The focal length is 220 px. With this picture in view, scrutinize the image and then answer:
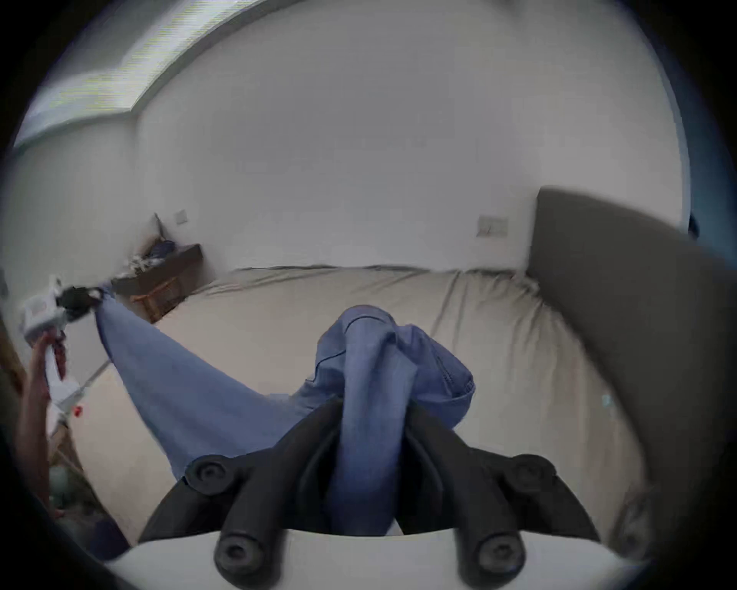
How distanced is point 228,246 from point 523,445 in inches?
71.34

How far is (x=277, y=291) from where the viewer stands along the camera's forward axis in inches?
41.12

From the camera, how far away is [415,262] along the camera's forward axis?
1178 mm

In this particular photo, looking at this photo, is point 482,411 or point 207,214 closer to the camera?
point 482,411

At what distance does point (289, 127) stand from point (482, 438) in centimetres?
149.9

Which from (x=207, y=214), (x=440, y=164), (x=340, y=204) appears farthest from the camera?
(x=207, y=214)

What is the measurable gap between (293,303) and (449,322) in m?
0.651

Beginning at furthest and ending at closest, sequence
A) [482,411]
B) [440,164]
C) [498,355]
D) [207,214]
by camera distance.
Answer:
[207,214] > [440,164] > [498,355] > [482,411]

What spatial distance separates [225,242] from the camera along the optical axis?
1.323 metres

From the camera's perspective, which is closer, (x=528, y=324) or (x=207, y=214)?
(x=528, y=324)

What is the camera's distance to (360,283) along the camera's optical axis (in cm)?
106.3

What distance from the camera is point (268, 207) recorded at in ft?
3.792

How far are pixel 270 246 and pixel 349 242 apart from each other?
0.523m

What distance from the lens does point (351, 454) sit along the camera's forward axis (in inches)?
2.78

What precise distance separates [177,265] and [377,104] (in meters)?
1.629

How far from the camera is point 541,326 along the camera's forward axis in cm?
66.3

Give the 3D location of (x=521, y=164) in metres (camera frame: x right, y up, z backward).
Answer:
(0.782, 0.666, -0.801)

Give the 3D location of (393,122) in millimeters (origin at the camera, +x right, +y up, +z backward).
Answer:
(123, 839, -838)

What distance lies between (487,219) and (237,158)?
1.498 metres

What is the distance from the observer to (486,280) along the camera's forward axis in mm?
1020

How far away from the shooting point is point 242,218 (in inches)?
47.85

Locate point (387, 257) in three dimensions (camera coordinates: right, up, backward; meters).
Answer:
(0.106, 0.213, -1.195)

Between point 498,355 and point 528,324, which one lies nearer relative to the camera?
point 498,355
